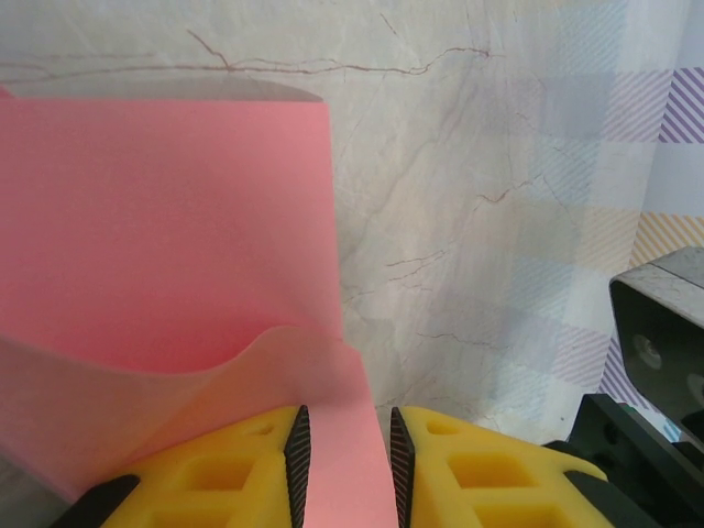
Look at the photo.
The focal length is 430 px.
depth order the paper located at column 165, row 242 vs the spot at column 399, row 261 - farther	The spot at column 399, row 261.
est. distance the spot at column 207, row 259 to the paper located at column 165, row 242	8 mm.
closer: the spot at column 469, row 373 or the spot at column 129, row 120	The spot at column 129, row 120.
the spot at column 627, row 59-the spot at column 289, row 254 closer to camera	The spot at column 289, row 254.
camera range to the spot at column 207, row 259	72 mm.
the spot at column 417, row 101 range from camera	110 mm.
